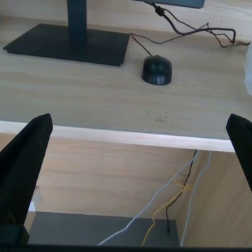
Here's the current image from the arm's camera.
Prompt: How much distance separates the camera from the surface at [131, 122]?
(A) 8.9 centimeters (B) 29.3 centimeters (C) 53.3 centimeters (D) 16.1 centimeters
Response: B

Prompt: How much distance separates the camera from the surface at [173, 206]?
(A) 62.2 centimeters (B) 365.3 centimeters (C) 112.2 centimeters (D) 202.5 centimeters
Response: C

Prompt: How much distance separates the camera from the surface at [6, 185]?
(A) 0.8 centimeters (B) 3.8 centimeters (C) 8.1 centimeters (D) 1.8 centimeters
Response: C

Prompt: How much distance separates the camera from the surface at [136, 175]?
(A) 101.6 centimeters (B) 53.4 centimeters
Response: A

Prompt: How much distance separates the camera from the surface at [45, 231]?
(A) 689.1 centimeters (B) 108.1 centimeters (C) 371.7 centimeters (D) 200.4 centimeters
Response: B

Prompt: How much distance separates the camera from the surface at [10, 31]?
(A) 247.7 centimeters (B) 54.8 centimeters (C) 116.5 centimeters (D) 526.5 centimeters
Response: B

